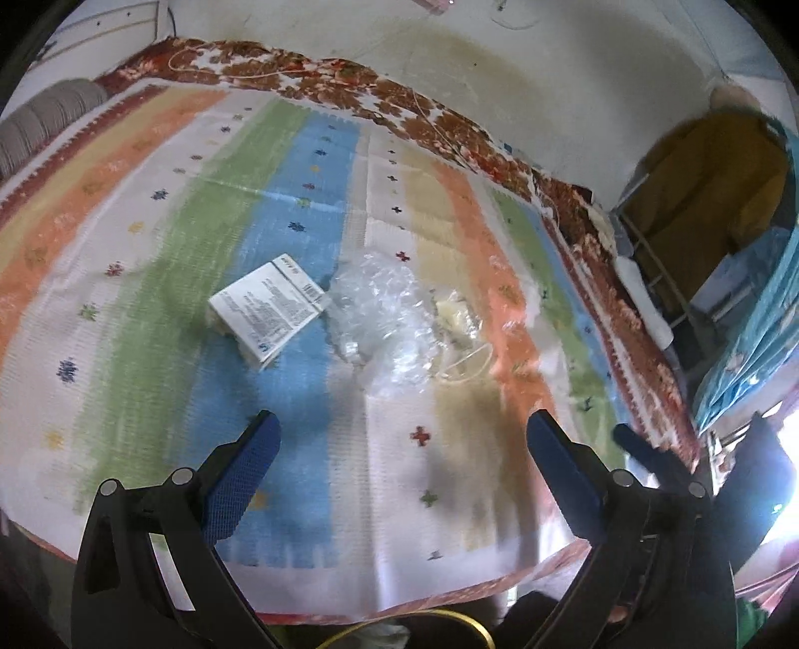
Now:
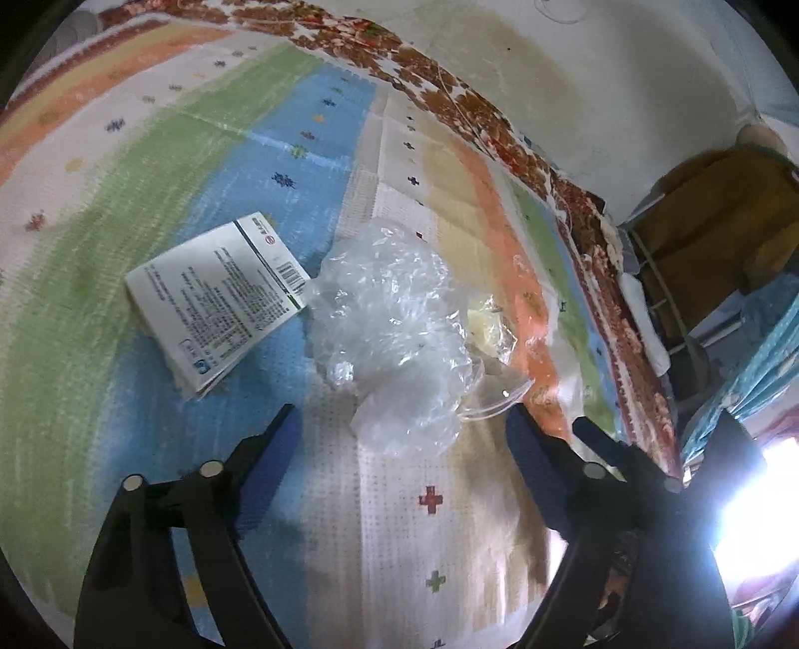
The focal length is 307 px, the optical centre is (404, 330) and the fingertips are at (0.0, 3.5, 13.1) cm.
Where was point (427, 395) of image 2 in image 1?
[403, 355]
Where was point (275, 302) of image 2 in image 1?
[304, 309]
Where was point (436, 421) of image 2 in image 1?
[410, 369]
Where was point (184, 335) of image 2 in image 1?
[250, 330]
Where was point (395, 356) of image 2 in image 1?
[380, 333]
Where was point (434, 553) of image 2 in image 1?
[426, 476]
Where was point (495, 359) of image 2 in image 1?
[466, 336]
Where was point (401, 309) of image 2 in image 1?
[382, 304]
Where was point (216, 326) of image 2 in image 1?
[269, 325]
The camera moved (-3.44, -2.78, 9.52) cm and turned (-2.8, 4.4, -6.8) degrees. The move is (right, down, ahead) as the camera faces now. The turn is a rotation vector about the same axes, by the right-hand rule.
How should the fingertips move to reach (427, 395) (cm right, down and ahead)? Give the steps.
In image 1: (403, 355)
Lens distortion: small
Corrected for the turn = (403, 355) rotated by (2.8, -4.4, 6.8) degrees = (377, 338)
Shift in y = 338 - 395 = -57 px
Pixels from centre = 338 - 330 = 8 px
Depth = (focal length * move down - pixels from centre * move ahead) / shift = (307 * (-2.78) - 8 * 9.52) / (-57) = (-853.46 - 76.16) / (-57) = -929.62 / (-57) = 16.3 cm
Right of the camera = (x - centre x) * depth / focal length = (427 - 404) * 16.3 / 307 = 1.2 cm
Down from the camera = (y - centre y) * depth / focal length = (395 - 330) * 16.3 / 307 = 3.5 cm
From the fingertips = (right, down, depth) - fingertips = (1.2, 3.5, 16.3) - (0.0, 3.5, 13.1) = (1.2, 0.0, 3.2) cm
Is that point where the fingertips would close? no
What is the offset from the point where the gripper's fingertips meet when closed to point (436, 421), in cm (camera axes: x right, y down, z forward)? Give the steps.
In image 1: (410, 369)
Lens distortion: small
Corrected for the turn = (410, 369) rotated by (2.8, -4.4, 6.8) degrees = (383, 353)
Shift in y = 353 - 421 = -68 px
Pixels from centre = 353 - 330 = 23 px
Depth = (focal length * move down - pixels from centre * move ahead) / shift = (307 * (-2.78) - 23 * 9.52) / (-68) = (-853.46 - 218.96) / (-68) = -1072.42 / (-68) = 15.8 cm
Right of the camera ~ 1.7 cm
Down from the camera ~ 4.8 cm
From the fingertips = (right, down, depth) - fingertips = (1.7, 4.8, 15.8) - (0.0, 3.5, 13.1) = (1.7, 1.3, 2.7) cm
Is that point where the fingertips would close? no
